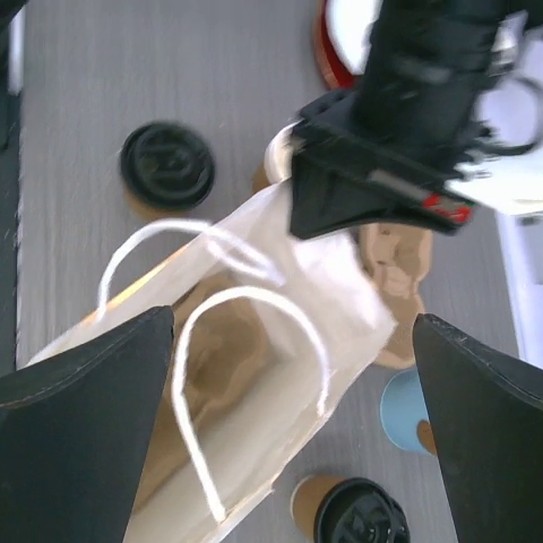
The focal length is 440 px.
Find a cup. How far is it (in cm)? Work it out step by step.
Pixel: (404, 412)
Opposite edges: (395, 376), (412, 451)
Size in the image = √((412 − 395)² + (451 − 376)²) = 77 px
Actual size ≈ 9.4 cm
Depth = focal length × actual size ÷ size in the image = 440 × 9.4 ÷ 77 = 53.7 cm
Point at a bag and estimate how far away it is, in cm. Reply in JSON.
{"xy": [311, 283], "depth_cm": 30.6}
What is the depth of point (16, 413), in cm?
6.8
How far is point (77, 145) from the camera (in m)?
0.48
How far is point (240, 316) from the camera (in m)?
0.40
